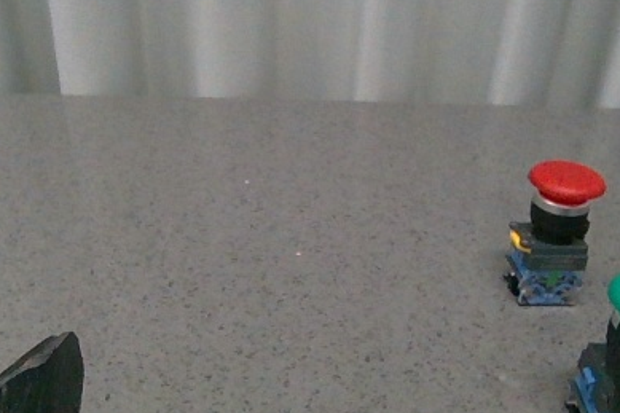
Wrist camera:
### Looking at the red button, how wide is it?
0.038m.

